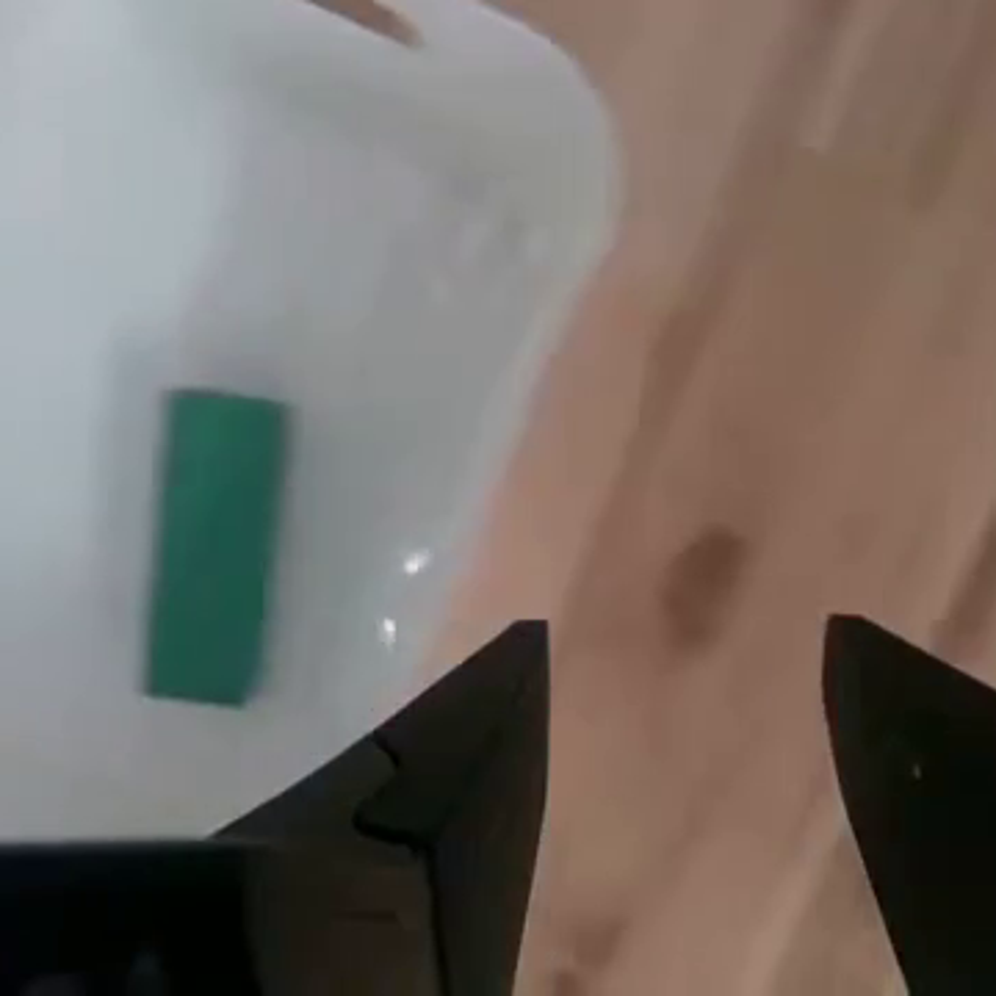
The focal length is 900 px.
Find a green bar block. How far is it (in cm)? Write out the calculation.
Pixel: (222, 427)
Endpoints: (203, 700), (229, 394)
Span in the image = sqrt((229 - 203)^2 + (700 - 394)^2) = 307 px
Physical span ≈ 7.7 cm
Depth = focal length * physical span / span in the image = 900 * 7.7 / 307 = 22.6 cm
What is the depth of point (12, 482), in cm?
21.3
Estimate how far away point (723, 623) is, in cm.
23.2
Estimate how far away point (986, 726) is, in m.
0.075
